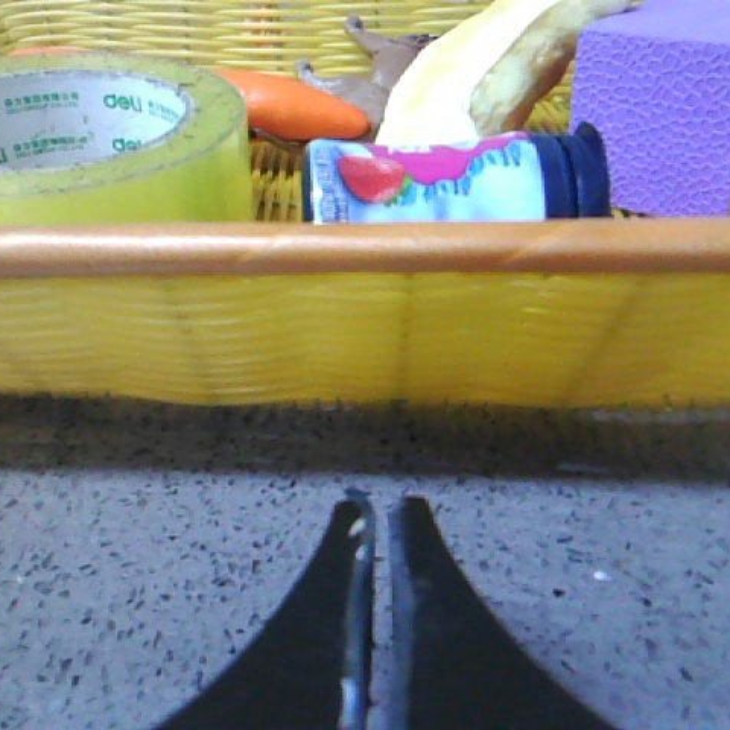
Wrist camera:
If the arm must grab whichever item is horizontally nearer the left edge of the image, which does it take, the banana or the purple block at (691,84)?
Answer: the banana
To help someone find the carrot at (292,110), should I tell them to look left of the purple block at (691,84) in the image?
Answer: yes
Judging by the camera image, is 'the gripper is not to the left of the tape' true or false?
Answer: true
